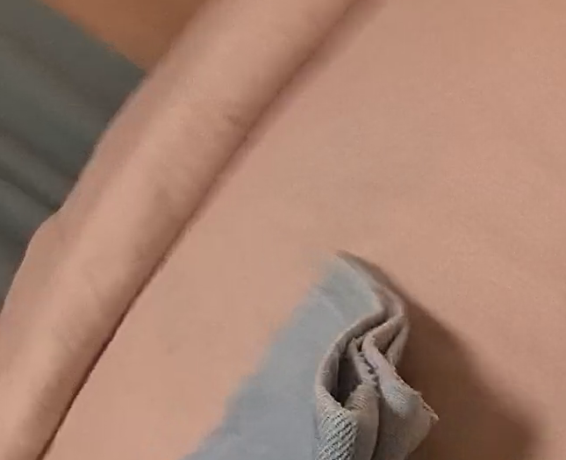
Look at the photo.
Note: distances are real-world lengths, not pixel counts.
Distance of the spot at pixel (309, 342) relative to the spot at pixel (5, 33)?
Around 1285 millimeters.

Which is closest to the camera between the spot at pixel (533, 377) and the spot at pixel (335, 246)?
The spot at pixel (533, 377).

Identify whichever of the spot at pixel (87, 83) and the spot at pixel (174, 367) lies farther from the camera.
The spot at pixel (87, 83).

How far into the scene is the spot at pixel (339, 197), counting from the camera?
Around 284 millimeters.

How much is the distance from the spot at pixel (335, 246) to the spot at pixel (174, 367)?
Around 162 millimeters.

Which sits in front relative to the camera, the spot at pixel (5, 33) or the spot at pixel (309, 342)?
The spot at pixel (309, 342).

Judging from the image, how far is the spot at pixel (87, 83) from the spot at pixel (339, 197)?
Around 1130 millimeters.

